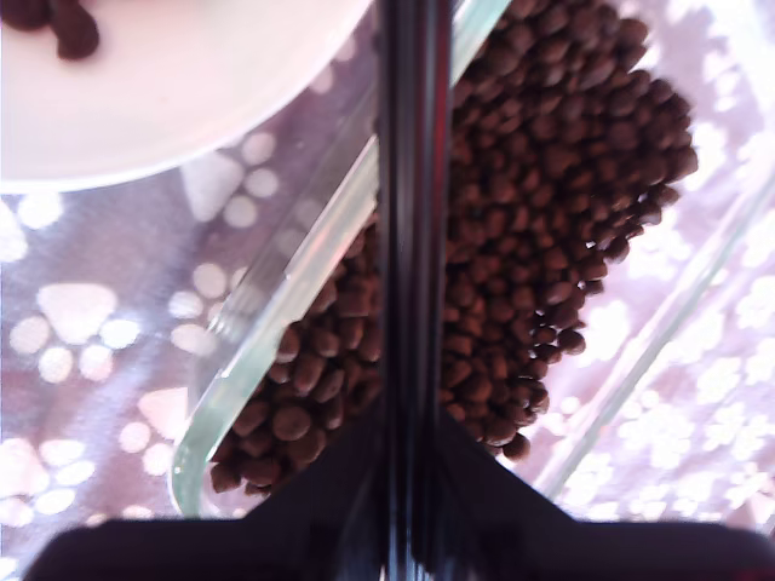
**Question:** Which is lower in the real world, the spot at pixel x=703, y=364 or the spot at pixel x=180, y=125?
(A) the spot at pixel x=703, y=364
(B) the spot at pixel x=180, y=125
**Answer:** A

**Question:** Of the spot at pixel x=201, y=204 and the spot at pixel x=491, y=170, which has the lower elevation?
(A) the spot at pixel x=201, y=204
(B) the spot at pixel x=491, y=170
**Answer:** A

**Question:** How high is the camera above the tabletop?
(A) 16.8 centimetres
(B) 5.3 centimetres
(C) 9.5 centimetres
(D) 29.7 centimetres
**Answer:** A

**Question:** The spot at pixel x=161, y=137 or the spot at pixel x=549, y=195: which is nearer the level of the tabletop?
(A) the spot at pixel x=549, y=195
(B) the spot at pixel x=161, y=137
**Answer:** A

